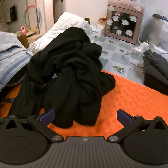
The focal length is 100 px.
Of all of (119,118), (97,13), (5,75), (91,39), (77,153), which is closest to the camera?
(77,153)

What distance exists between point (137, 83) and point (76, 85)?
0.820 ft

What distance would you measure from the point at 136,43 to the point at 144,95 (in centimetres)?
56.7

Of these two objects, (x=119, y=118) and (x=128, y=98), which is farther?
(x=128, y=98)

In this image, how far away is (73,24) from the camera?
1.256 ft

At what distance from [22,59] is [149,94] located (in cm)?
46.2

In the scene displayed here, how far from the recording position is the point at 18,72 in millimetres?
305

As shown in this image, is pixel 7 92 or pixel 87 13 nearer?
pixel 7 92

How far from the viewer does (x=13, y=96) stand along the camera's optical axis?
276 mm

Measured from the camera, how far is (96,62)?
0.33m

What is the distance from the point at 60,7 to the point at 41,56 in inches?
143.19

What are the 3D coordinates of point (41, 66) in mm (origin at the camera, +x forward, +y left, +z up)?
(262, 124, 51)

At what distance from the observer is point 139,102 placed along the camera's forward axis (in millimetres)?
275

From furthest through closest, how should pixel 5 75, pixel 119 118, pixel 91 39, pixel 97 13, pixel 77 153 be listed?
pixel 97 13, pixel 91 39, pixel 5 75, pixel 119 118, pixel 77 153

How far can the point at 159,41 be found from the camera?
1.472 feet

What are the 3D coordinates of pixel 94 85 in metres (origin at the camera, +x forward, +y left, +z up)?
(0.225, -0.024, -0.004)

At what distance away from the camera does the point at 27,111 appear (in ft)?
0.66

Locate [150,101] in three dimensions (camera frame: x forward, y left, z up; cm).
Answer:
(27.4, -23.2, -6.0)

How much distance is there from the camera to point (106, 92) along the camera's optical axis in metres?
0.29

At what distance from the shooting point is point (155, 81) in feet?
1.00

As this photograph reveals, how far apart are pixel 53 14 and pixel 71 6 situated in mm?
1856

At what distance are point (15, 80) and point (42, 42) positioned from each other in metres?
0.20

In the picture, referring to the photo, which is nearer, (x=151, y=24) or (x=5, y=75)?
(x=5, y=75)
